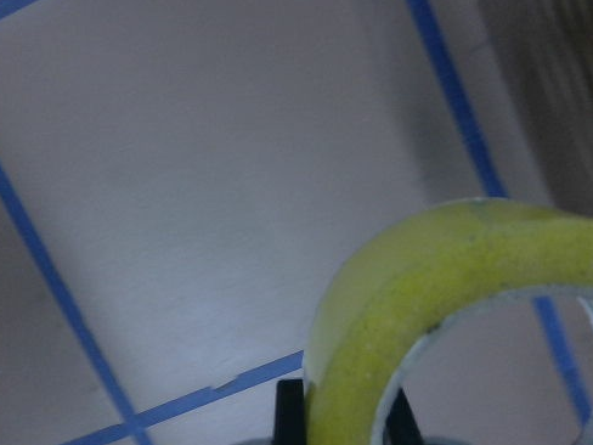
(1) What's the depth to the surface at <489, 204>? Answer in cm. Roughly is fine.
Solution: 15
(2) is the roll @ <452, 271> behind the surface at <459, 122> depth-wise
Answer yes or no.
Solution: no
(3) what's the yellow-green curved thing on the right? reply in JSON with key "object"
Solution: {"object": "ring-shaped roll, looks like a roll of tape"}
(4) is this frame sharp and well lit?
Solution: No, it's fairly dim and soft, with blur across most of the frame.
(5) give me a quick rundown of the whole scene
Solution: A yellow-green ring-shaped roll is close to the camera at the lower right, with dark gripper parts at the bottom edge. Behind it is a pale surface crossed by blue lines that form large rectangles. A brownish strip runs along the upper right.
